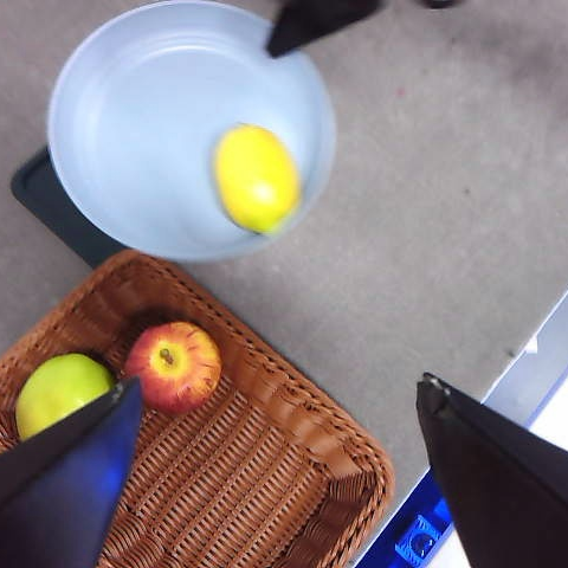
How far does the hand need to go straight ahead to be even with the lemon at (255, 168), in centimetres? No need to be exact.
22 centimetres.
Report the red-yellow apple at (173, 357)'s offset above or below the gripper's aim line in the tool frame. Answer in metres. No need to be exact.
0.12 metres down.
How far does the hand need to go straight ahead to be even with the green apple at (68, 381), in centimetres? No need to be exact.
24 centimetres.
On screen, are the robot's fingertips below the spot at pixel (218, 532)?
No.
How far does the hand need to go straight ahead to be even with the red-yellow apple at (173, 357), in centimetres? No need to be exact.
25 centimetres.
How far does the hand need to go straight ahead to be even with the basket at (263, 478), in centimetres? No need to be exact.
24 centimetres.
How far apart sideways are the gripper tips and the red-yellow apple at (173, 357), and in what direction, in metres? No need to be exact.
0.08 metres to the left.
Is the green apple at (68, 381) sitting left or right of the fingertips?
Left.
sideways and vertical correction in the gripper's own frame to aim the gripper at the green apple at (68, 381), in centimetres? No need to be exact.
16 centimetres to the left, 14 centimetres down.
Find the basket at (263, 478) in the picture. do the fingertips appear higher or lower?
Higher.
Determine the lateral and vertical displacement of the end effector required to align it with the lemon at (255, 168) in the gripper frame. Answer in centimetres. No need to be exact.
2 centimetres to the left, 2 centimetres up.
